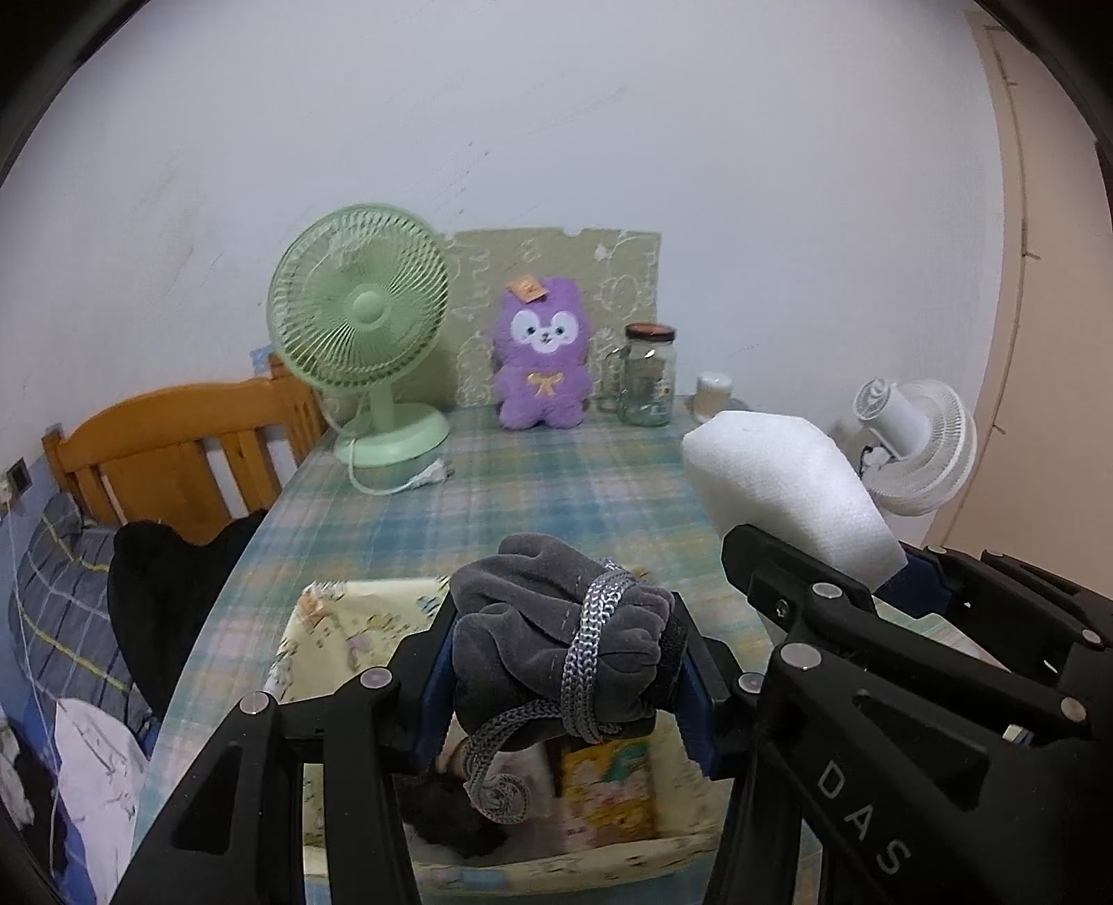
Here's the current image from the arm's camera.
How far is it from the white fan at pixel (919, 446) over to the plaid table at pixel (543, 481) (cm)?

Roughly 71.6 centimeters in a straight line.

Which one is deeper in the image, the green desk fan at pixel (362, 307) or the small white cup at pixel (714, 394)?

the small white cup

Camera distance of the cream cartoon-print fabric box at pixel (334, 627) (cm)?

21.9 centimeters or so.

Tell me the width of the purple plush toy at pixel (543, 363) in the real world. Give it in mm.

129 millimeters, roughly.

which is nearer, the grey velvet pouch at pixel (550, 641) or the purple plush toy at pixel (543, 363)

It looks like the grey velvet pouch is nearer.

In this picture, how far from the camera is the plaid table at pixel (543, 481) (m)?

Maybe 0.496 meters.

